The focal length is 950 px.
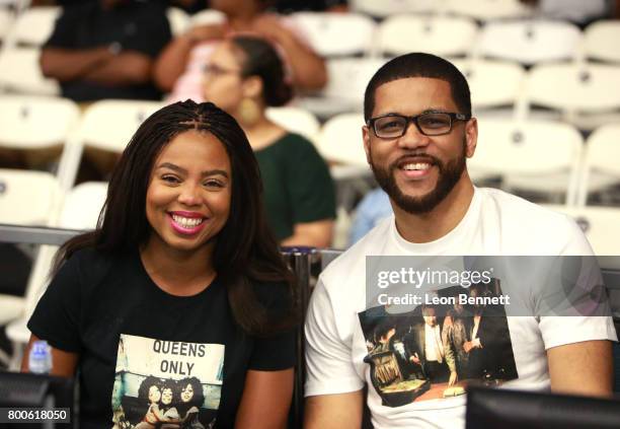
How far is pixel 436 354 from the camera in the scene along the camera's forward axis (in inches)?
71.1

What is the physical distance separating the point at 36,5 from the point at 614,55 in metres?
3.36

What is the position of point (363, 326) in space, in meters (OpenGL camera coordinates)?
(0.11, -0.22, -1.89)

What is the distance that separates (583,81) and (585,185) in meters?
0.79

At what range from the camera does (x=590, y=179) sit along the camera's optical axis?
12.8 ft

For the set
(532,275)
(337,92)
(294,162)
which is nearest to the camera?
(532,275)

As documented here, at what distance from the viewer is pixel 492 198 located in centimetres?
191

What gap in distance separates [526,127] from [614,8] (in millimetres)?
1512

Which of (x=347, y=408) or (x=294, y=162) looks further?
(x=294, y=162)

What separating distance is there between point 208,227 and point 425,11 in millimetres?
3721

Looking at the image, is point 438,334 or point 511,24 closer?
point 438,334

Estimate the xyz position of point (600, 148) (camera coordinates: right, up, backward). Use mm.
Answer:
(1119, 254, -3654)

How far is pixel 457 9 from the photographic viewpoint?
5.24m

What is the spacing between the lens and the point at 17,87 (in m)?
5.04

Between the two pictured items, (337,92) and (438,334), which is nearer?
(438,334)

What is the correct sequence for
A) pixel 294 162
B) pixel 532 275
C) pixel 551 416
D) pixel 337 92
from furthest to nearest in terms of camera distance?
pixel 337 92 > pixel 294 162 > pixel 532 275 > pixel 551 416

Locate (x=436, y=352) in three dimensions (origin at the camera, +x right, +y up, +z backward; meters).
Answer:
(0.24, -0.26, -1.80)

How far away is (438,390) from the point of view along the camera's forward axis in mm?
1805

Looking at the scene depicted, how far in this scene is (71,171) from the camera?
405 centimetres

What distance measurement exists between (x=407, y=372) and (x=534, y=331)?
25cm

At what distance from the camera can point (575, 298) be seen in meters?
1.75

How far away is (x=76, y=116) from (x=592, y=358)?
2.99 metres

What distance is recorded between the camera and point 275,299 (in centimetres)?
195
